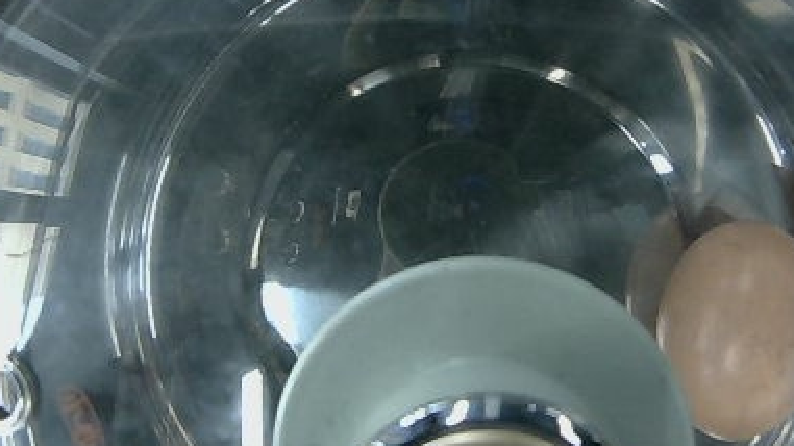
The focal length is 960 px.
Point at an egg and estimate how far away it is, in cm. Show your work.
Location: (745, 294)
Edge pixels: (706, 233), (786, 417)
Apparent size = √((786 − 706)² + (417 − 233)²) = 201 px
True size ≈ 4.9 cm
Depth = focal length × true size ÷ apparent size = 960 × 4.9 ÷ 201 = 23.4 cm
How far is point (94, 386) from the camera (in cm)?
22.2
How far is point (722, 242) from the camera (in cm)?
25.1
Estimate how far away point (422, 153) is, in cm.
27.8
